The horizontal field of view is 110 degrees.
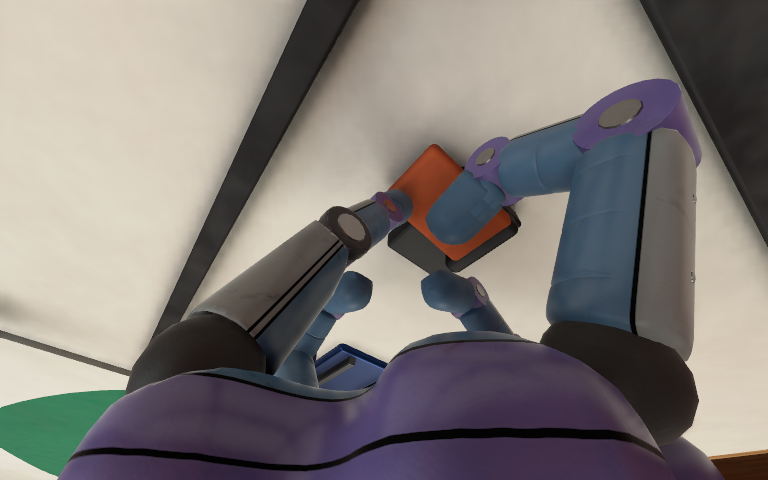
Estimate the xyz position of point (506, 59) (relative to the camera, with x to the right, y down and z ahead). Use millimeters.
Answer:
(64, -94, 141)

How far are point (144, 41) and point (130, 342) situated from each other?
1.290 ft

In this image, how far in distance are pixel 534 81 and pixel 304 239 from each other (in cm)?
14.9

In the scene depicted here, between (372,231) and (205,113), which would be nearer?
(372,231)

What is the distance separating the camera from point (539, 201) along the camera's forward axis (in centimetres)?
19.1

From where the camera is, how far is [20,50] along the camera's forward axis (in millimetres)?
153

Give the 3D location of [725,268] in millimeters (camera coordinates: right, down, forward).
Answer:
(276, 23, 218)

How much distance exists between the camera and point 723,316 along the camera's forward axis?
0.836 feet

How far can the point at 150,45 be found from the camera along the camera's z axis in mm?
147

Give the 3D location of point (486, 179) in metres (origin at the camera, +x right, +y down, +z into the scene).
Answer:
(0.038, -0.023, 0.101)

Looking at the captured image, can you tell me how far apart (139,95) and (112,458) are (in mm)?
208

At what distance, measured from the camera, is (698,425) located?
16.38 inches

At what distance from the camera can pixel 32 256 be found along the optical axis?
26.6cm

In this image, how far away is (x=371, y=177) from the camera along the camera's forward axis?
0.617 feet

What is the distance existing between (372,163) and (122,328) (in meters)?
0.398

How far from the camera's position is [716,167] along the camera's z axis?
0.168 m

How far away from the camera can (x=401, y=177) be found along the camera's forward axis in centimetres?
17.1

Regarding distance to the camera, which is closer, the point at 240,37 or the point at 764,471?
the point at 240,37

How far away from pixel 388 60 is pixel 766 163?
221 mm

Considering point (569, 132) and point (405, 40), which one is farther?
point (405, 40)

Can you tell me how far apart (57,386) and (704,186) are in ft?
2.883

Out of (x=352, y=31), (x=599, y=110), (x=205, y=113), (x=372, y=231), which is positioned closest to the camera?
(x=599, y=110)

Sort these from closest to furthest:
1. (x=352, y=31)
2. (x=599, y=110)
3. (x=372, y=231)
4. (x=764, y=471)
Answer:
1. (x=599, y=110)
2. (x=372, y=231)
3. (x=352, y=31)
4. (x=764, y=471)
